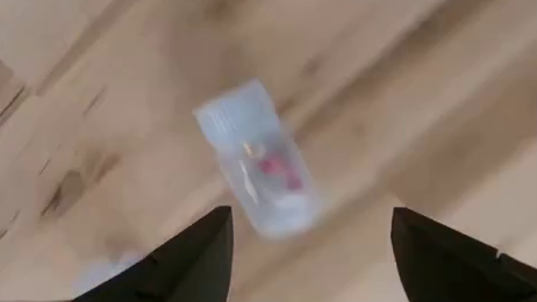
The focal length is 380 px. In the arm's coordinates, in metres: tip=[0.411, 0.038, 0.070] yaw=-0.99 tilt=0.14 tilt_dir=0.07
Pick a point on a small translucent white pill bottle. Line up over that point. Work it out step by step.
Small translucent white pill bottle: pixel (260, 162)
Going straight down, the gripper lands at: (291, 161)
Offset right in the picture: about -0.014 m
Offset up in the picture: about 0.000 m
Picture right, in the arm's axes = (cos(yaw), sin(yaw)) = (cos(-0.99), sin(-0.99)) = (0.549, -0.836)
Picture up, in the arm's axes = (-sin(yaw), cos(yaw)) = (0.836, 0.549)
Move = offset right * picture right + offset up * picture up = -0.014 * (0.549, -0.836) + 0.000 * (0.836, 0.549) = (-0.008, 0.012) m
New position = tip + move = (0.411, 0.038) + (-0.008, 0.012) = (0.403, 0.050) m
Length of the move = sqrt((-0.008)^2 + 0.012^2) = 0.014 m
Lined up to begin with (within 0.02 m)? 0.014 < 0.02, so yes
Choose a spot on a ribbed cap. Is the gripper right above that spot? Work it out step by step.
Ribbed cap: pixel (237, 116)
Going straight down, the gripper lands at: (291, 161)
Offset right in the picture: about -0.025 m
Offset up in the picture: about 0.021 m
Picture right, in the arm's axes = (cos(yaw), sin(yaw)) = (cos(-0.99), sin(-0.99)) = (0.549, -0.836)
Picture up, in the arm's axes = (-sin(yaw), cos(yaw)) = (0.836, 0.549)
Move = offset right * picture right + offset up * picture up = -0.025 * (0.549, -0.836) + 0.021 * (0.836, 0.549) = (0.004, 0.032) m
New position = tip + move = (0.411, 0.038) + (0.004, 0.032) = (0.415, 0.070) m
Length of the move = sqrt(0.004^2 + 0.032^2) = 0.032 m
Lined up (within 0.02 m)? 0.032 >= 0.02, so no
